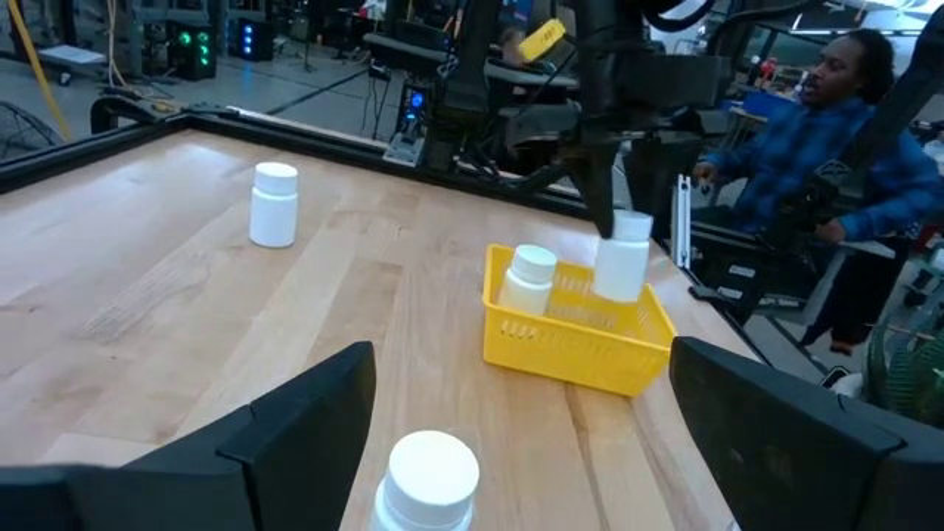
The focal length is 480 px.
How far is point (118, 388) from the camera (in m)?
0.260
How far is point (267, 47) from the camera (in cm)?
345.0
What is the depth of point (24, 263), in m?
0.330
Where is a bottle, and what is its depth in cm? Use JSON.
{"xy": [424, 502], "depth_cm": 16.9}
